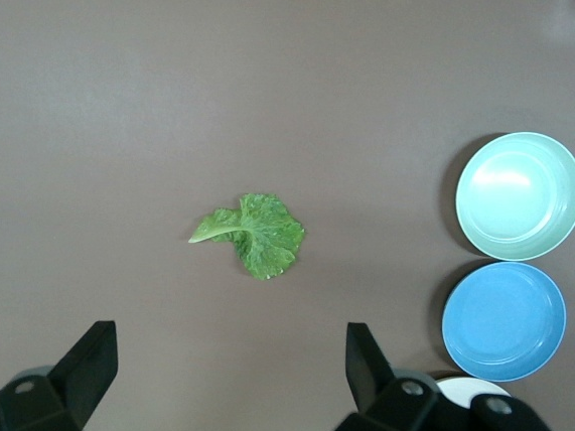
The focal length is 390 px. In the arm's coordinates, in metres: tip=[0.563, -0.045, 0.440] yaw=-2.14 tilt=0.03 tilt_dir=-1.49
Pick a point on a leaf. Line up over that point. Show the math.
Leaf: pixel (267, 236)
Spot straight below the gripper: (242, 219)
Error right in the image ≈ 0.038 m
Error up in the image ≈ -0.027 m
Image right, in the arm's axes = (cos(yaw), sin(yaw)) = (cos(-2.14), sin(-2.14)) = (-0.539, -0.842)
Image up, in the arm's axes = (-sin(yaw), cos(yaw)) = (0.842, -0.539)
Move = error right × image right + error up × image up = 0.038 × (-0.539, -0.842) + (-0.027) × (0.842, -0.539) = (-0.043, -0.017) m
Goal = tip + move = (0.563, -0.045) + (-0.043, -0.017) = (0.520, -0.062) m
Distance to move = √((-0.043)² + (-0.017)²) = 0.046 m
Lined up before moving (within 0.02 m)? 0.046 ≥ 0.02, so no
